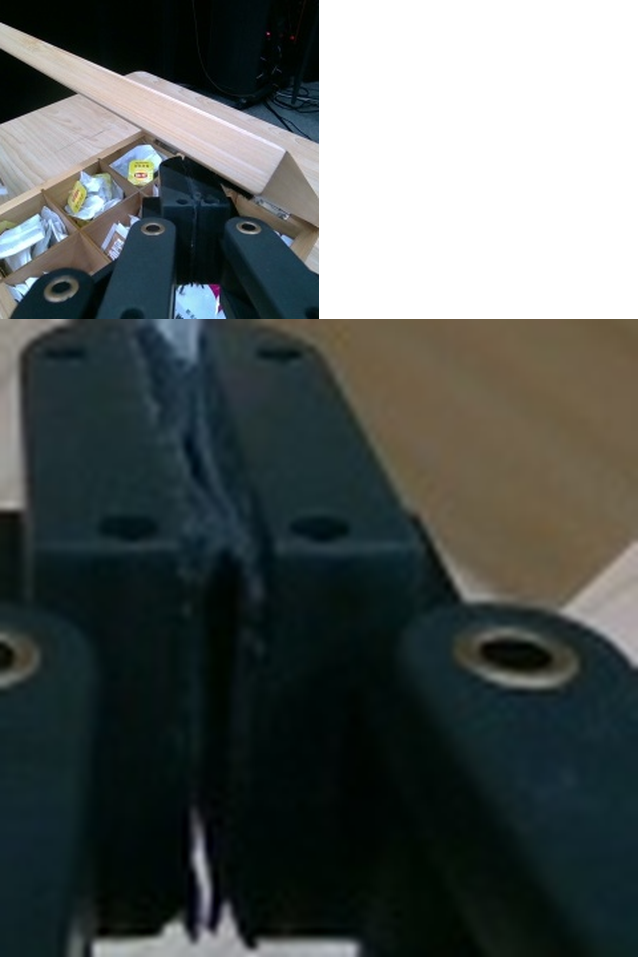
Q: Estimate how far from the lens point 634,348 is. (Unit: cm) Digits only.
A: 17.3
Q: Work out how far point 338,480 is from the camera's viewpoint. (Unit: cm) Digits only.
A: 8.9
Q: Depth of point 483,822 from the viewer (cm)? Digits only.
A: 6.8
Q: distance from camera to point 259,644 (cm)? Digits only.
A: 8.2
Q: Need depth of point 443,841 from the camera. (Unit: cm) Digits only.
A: 7.1
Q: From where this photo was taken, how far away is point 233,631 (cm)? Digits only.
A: 8.5
